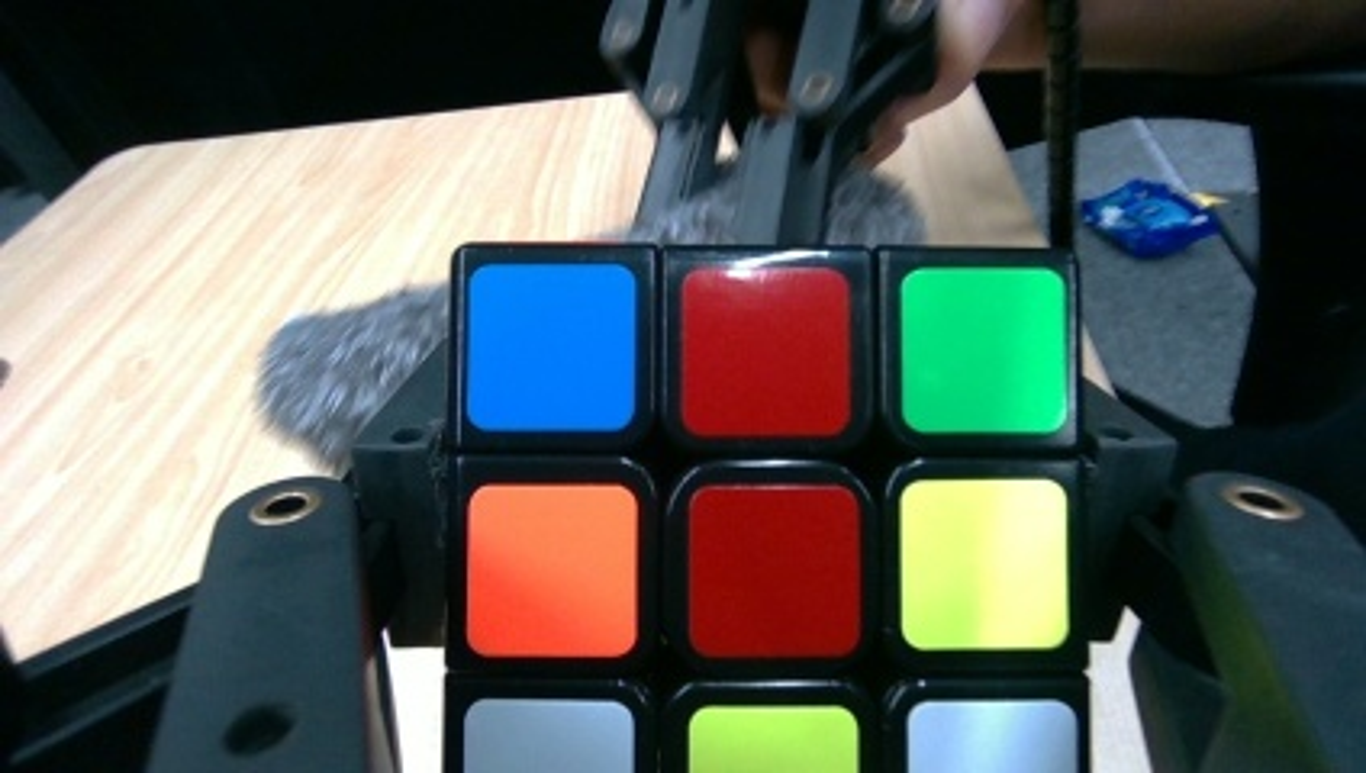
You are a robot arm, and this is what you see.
Suppose someone stood far beyond both objects, looking straight back toward the camera. Which would be nearer to them, the cube located at (768,497) or the blue packet located at (1154,214)?
the blue packet
In the image, which direction should the cube located at (768,497) be nudged to increase its distance from the blue packet located at (1154,214), right or left?
left
Is the strip of image to the left of the blue packet located at (1154,214) wider than the strip to its right?
yes
A caption banner slides in from one edge of the photo. From which edge, top or bottom, must it come to cover the blue packet located at (1154,214) before the cube located at (768,497)?
top
